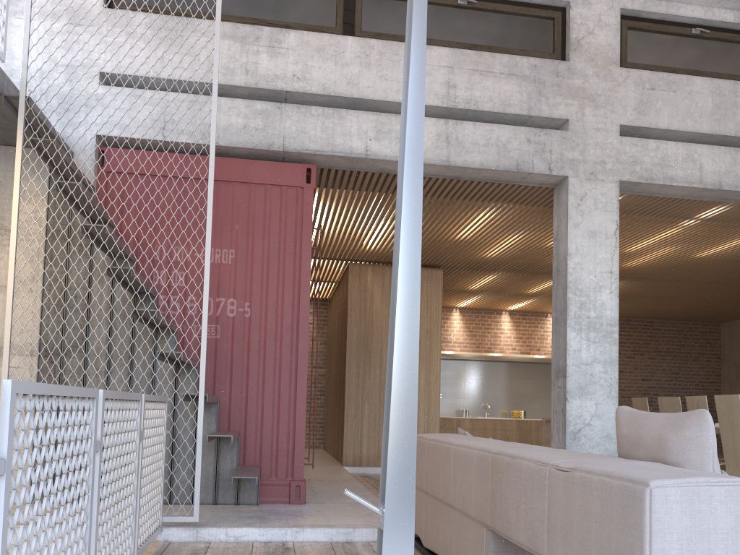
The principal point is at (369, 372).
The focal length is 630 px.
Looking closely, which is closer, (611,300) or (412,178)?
(412,178)

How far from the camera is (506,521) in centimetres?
270

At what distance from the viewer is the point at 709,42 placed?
6.51 meters

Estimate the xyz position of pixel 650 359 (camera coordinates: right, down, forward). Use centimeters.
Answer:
(649, -31, 1469)

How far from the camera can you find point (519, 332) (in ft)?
46.8

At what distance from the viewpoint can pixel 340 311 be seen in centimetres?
1093

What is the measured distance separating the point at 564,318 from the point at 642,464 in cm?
412

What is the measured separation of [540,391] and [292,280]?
9.25m

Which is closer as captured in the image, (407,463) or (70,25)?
(407,463)

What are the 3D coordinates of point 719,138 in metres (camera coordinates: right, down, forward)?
(3.55, -2.39, 6.44)

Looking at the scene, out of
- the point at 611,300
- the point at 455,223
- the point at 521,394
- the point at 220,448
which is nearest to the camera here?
the point at 220,448

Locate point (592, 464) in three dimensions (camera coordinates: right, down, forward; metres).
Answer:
(0.75, 0.31, 2.14)

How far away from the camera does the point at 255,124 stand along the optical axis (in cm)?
567

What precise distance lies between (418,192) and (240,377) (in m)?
4.02

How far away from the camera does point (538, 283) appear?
11183 millimetres

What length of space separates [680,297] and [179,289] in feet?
32.6

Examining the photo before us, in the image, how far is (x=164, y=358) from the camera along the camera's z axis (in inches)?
188

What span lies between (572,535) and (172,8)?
581 cm

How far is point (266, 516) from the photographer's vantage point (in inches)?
195

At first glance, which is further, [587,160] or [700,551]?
[587,160]

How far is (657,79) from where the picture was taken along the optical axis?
6286 millimetres

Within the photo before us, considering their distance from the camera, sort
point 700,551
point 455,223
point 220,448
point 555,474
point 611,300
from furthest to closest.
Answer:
point 455,223
point 611,300
point 220,448
point 555,474
point 700,551

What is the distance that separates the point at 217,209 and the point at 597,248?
141 inches
